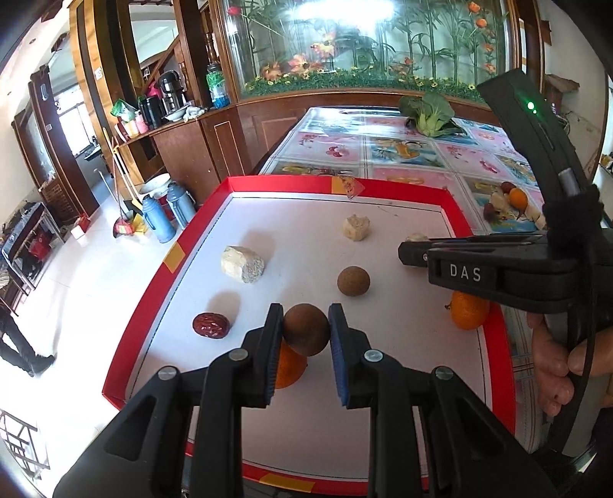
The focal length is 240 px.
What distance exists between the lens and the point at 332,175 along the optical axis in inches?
12.35

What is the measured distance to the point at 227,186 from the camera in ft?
0.857

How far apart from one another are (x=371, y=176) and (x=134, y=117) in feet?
5.643

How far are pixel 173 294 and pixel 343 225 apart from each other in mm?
164

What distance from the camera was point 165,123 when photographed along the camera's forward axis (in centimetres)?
117.5

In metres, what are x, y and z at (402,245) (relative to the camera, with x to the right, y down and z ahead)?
(0.078, -0.006, 0.175)

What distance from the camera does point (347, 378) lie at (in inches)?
2.70

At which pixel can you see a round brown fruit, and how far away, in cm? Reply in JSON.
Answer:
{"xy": [305, 330], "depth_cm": 10.3}

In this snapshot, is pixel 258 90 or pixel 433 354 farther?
pixel 258 90

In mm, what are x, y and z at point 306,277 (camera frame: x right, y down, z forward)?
(2, 20, 184)

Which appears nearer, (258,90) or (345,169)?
(345,169)

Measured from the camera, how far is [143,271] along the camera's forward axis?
51.56 inches

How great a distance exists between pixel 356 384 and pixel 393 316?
0.322ft

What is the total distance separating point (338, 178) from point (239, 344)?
7.33 inches

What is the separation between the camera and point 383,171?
0.312m

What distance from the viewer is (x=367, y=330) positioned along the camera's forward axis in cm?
14.9

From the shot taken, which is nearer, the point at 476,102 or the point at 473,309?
the point at 473,309

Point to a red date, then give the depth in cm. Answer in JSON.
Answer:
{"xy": [211, 325], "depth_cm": 14.4}

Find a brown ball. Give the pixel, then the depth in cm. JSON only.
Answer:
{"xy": [353, 282], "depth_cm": 15.6}

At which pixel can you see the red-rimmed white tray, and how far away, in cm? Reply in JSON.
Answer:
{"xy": [180, 245], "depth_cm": 19.3}

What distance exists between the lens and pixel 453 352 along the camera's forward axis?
12.7 cm
